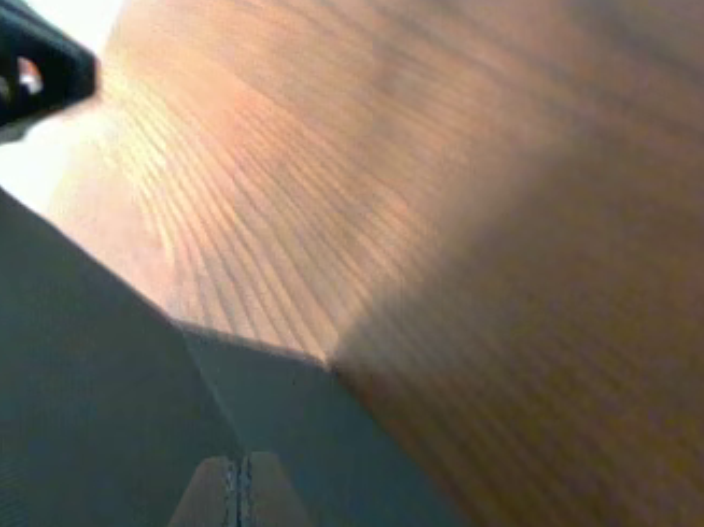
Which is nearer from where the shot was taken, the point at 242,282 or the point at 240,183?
the point at 242,282

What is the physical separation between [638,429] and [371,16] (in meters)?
0.248

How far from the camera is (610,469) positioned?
0.713ft

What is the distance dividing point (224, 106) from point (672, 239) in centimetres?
34.5

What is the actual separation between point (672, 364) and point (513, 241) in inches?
2.79

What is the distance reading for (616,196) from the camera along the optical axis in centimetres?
23.7

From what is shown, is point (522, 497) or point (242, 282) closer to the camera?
point (522, 497)

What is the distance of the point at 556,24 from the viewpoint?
0.274 meters

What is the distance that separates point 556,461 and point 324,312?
0.455 feet

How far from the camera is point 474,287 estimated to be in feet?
0.896

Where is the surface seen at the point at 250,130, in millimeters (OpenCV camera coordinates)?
(-67, -87, 452)

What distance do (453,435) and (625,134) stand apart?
0.117 m

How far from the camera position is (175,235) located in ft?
1.662

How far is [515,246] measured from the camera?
0.263m

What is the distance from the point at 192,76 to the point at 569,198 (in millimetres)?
392

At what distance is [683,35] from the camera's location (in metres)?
0.234

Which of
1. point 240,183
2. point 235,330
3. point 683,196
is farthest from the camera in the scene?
point 240,183

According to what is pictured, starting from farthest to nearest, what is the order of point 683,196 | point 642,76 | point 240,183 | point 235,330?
point 240,183
point 235,330
point 642,76
point 683,196

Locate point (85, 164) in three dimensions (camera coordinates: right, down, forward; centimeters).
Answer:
(-30.8, -11.4, 76.6)

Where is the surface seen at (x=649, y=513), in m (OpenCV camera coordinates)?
(0.079, 0.068, 0.206)

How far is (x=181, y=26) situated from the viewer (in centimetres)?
60.9

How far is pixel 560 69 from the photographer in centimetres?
26.8

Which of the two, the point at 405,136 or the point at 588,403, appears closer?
the point at 588,403
